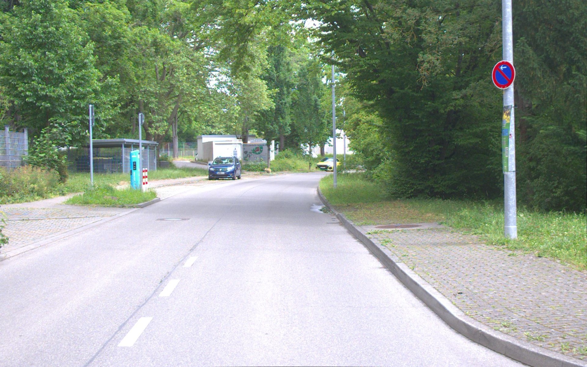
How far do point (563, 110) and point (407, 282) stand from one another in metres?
12.2

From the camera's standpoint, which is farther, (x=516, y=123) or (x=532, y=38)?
(x=516, y=123)

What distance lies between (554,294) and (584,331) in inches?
80.6

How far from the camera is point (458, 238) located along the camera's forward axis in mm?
17352

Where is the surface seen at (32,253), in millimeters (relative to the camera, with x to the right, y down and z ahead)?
(-4073, 1157, 16450)

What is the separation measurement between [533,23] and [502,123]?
10372 mm

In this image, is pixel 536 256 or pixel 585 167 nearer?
pixel 536 256

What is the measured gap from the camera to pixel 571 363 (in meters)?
7.51

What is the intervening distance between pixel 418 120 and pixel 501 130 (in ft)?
8.05

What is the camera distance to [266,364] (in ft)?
25.9

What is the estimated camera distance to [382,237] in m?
18.3

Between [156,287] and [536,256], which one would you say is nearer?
[156,287]

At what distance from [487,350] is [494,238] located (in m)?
8.42

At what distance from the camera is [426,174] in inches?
1229

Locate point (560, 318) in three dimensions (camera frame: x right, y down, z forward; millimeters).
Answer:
(2375, 1215, 9252)

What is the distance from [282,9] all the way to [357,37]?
466 cm

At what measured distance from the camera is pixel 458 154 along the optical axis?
109 feet

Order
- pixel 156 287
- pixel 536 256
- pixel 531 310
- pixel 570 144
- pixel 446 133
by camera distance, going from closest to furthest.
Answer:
pixel 531 310
pixel 156 287
pixel 536 256
pixel 570 144
pixel 446 133

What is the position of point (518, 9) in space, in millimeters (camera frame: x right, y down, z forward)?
(4193, -3115, 19342)

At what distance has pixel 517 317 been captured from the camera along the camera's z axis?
9.39 meters

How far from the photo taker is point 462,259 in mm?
13981

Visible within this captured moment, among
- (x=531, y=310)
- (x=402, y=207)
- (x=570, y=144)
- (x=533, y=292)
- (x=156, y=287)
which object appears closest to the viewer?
(x=531, y=310)

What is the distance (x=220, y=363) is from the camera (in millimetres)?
7922
